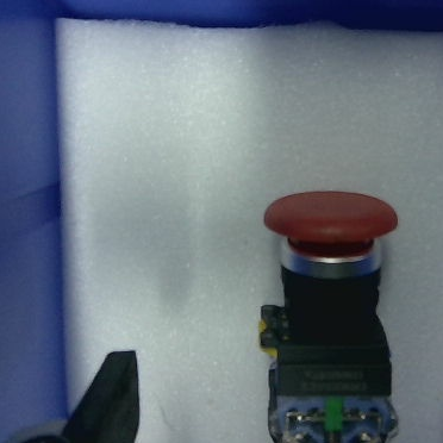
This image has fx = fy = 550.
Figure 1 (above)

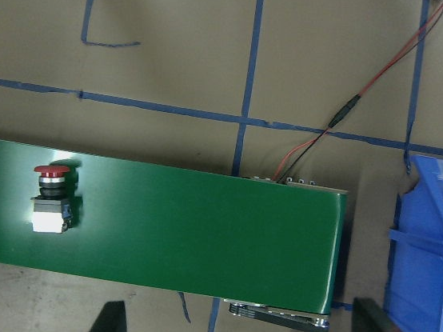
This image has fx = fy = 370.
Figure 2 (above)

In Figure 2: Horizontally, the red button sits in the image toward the left.
